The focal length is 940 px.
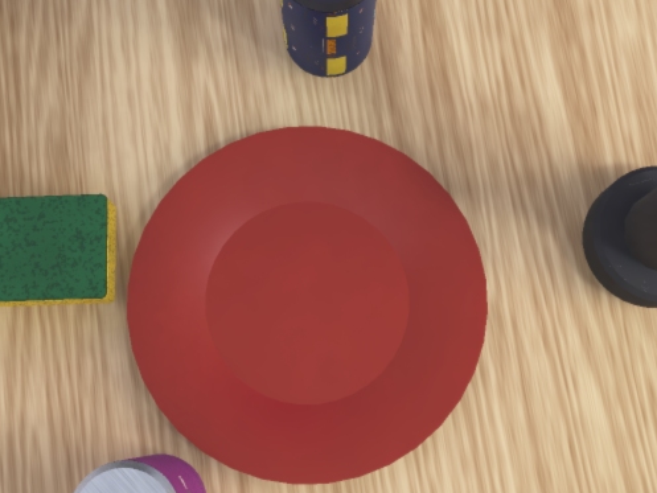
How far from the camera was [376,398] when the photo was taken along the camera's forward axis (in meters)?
0.655

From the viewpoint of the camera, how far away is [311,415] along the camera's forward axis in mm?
654

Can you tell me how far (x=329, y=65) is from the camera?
26.70 inches

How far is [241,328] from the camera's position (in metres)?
0.667

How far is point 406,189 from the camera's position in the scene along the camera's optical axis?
2.222 ft

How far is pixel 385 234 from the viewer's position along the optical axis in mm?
680

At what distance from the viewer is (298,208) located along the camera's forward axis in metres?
0.684

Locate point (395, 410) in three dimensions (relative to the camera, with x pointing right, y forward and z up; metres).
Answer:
(0.047, 0.650, -0.113)

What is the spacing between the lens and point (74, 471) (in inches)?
25.70

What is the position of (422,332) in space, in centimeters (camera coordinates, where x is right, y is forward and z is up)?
(6.6, 66.3, -6.1)

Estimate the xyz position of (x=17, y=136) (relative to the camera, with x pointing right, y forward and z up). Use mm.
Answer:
(-232, 698, 82)

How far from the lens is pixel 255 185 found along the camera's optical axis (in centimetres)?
68.1
